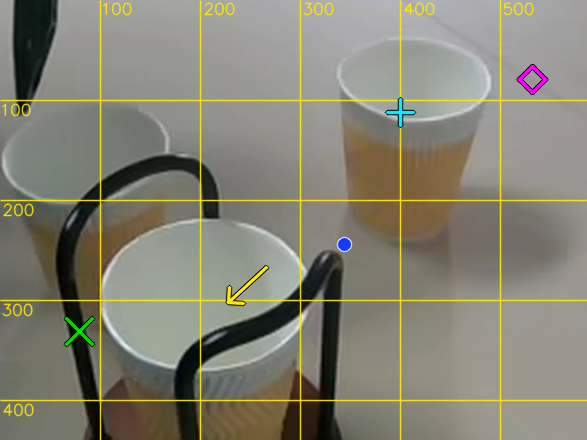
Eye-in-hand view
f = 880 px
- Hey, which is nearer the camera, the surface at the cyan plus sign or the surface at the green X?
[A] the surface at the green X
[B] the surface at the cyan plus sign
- [A] the surface at the green X
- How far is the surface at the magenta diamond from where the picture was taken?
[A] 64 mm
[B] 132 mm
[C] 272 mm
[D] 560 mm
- [D] 560 mm
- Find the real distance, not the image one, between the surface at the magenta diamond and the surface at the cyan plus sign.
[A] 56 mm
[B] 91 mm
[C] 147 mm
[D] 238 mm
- [C] 147 mm
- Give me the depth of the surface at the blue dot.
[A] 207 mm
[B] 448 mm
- [B] 448 mm
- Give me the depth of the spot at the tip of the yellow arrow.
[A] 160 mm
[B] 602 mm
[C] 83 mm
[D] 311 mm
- [D] 311 mm
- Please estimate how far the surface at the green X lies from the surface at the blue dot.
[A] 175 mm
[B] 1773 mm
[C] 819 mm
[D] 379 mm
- [A] 175 mm
